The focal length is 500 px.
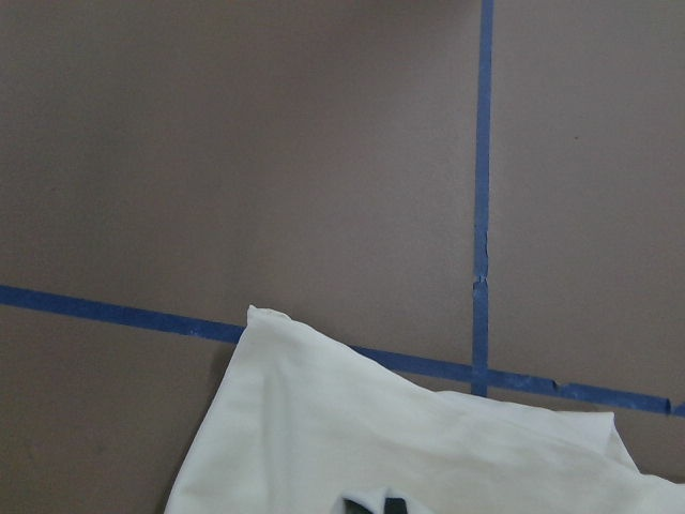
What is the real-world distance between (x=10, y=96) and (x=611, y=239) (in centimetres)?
40.4

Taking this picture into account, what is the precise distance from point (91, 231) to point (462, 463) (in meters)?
0.242

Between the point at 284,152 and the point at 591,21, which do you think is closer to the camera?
the point at 284,152

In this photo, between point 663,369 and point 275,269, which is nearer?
point 275,269

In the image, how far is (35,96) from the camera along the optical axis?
1.011 feet

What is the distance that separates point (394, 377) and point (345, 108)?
18.7cm

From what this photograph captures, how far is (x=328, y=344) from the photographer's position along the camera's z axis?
265 millimetres

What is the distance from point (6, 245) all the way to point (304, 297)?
167 millimetres

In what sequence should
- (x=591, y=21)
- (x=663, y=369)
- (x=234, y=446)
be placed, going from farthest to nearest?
(x=591, y=21), (x=663, y=369), (x=234, y=446)

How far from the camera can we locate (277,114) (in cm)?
33.4

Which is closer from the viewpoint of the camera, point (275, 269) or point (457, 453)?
point (457, 453)

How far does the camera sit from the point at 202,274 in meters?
0.288

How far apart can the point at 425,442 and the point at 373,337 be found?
0.065 m

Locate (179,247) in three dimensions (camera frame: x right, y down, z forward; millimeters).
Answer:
(-96, -7, 291)

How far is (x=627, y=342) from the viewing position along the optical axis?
322mm

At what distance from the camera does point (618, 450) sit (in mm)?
289

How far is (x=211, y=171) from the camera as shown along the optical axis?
31.1 cm

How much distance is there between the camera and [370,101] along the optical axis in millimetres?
351

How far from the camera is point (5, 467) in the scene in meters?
0.239

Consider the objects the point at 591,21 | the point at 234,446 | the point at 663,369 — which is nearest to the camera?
the point at 234,446

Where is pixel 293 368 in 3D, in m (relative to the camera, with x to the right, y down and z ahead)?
(-0.026, 0.057, 0.261)

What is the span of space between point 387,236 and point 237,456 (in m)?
0.156

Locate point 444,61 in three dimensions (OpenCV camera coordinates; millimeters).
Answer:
(77, -149, 375)
